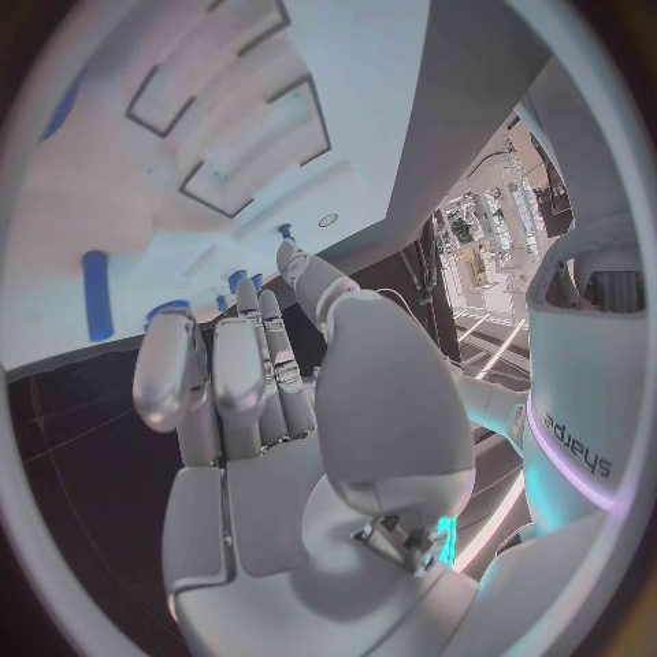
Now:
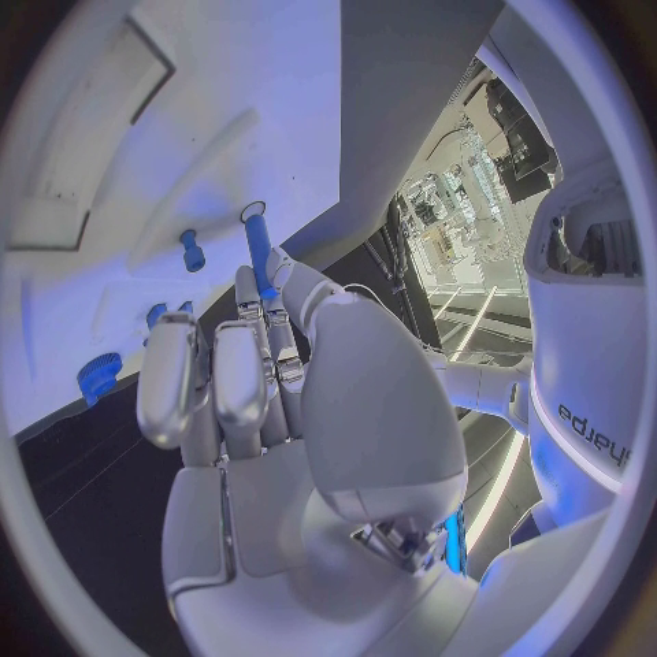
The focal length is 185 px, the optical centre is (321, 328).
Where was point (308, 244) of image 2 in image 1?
[350, 247]
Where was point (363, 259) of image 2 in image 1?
[396, 267]
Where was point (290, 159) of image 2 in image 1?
[360, 190]
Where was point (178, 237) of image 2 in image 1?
[278, 228]
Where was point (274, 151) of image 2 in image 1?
[352, 185]
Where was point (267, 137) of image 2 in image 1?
[350, 177]
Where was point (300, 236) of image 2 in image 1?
[347, 240]
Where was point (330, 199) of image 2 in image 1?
[379, 216]
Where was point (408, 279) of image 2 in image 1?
[436, 294]
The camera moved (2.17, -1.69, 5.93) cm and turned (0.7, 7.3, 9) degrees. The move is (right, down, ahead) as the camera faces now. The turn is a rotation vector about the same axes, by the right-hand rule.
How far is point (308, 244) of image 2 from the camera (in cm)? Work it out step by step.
In image 1: (350, 247)
Lens distortion: too large to triangulate
Estimated depth ≈ 30.5 cm
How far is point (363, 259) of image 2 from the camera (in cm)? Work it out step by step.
In image 1: (396, 267)
Lens distortion: too large to triangulate
Estimated depth ≈ 64.6 cm
